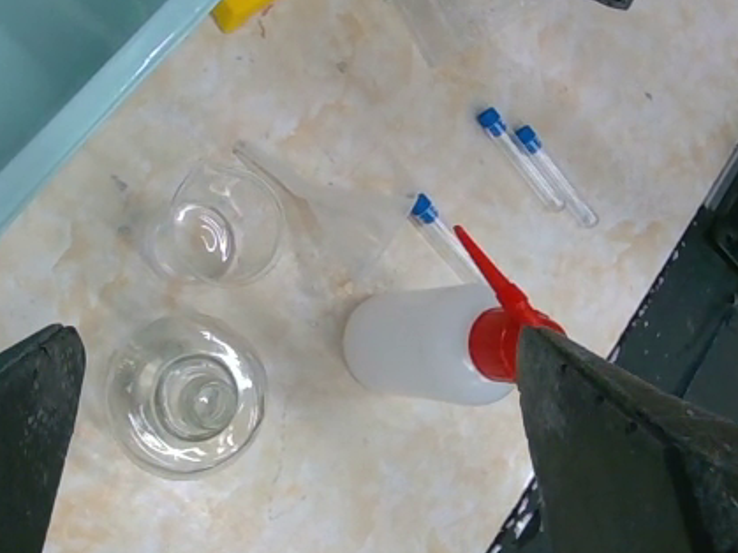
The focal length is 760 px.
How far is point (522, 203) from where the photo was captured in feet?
1.682

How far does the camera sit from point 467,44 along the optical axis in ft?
1.651

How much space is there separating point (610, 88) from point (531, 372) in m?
0.460

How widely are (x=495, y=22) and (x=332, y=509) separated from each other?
331 millimetres

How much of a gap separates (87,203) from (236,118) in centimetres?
9.8

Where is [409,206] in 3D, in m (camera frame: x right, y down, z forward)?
(0.024, -0.043, 0.475)

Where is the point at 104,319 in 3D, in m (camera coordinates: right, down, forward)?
(-0.139, 0.023, 0.388)

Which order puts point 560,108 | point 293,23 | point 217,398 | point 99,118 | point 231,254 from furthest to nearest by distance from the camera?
point 560,108
point 293,23
point 231,254
point 217,398
point 99,118

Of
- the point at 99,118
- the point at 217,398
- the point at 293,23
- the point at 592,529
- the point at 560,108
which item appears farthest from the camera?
the point at 560,108

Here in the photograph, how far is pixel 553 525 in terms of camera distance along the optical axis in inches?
5.27

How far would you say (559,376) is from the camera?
12.9 centimetres

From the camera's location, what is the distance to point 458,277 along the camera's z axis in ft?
1.597

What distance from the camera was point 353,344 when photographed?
0.438m

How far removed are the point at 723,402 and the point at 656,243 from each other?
0.403 feet

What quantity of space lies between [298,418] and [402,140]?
181 mm

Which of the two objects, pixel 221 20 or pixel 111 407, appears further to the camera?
pixel 221 20

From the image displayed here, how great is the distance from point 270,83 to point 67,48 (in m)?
0.115

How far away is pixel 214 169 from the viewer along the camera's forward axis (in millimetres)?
420

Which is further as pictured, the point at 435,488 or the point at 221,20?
the point at 435,488

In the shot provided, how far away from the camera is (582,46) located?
1.794 feet

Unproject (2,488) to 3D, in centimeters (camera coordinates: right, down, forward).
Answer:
(-5.3, 3.1, 10.6)

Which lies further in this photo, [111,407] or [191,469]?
[111,407]

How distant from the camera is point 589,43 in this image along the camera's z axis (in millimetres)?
550
